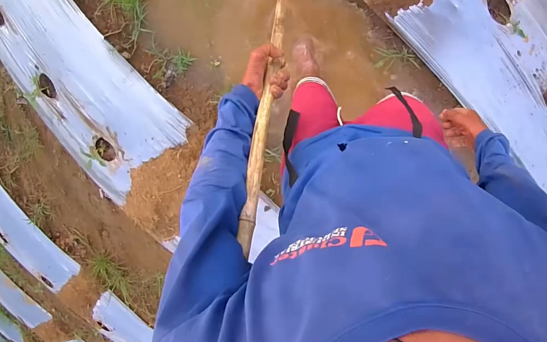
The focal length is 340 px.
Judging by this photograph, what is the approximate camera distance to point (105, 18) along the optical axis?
1.171 m

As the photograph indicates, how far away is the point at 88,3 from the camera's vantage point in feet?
3.665

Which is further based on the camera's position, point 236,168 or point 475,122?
point 475,122

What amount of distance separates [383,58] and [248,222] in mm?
928

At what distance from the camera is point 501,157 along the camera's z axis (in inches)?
18.97

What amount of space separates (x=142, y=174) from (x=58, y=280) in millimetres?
1242

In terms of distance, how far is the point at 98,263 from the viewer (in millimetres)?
1811

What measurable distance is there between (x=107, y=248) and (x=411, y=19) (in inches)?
76.72

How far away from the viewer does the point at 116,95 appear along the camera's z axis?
118.3cm

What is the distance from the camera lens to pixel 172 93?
1.267 metres

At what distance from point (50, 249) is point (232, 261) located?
74.33 inches

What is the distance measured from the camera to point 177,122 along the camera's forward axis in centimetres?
127.2

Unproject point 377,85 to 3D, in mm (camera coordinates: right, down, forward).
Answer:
(394, -322, 1223)

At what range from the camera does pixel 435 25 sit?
3.135 feet

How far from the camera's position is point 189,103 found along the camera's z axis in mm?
1292

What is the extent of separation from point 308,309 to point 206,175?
296 mm

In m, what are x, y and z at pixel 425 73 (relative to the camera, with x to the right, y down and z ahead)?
(0.561, -0.348, 1.123)

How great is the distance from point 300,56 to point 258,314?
3.483ft

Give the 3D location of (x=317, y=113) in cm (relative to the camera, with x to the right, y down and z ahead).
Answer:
(9.1, -12.0, 69.5)
